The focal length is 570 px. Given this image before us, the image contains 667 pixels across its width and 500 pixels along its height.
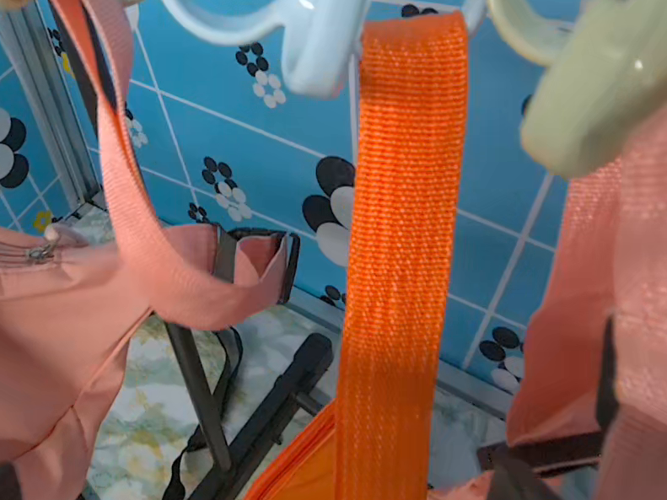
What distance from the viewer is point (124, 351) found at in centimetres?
28.2

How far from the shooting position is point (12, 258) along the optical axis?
9.71 inches

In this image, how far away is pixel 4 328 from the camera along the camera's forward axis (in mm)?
249

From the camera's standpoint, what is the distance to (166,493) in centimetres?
50.0

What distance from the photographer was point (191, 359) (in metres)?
0.413

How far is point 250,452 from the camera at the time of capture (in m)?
0.547

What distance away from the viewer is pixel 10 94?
0.661 m

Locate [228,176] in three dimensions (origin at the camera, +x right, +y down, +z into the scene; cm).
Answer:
(-11.8, -7.9, 61.9)

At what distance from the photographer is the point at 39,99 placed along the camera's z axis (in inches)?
26.98

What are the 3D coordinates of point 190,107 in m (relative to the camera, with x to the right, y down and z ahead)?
(-0.154, -0.144, 0.580)

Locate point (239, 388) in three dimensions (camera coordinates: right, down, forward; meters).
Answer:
(-0.099, 0.129, 0.591)

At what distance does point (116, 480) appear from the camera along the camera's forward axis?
52.3 cm
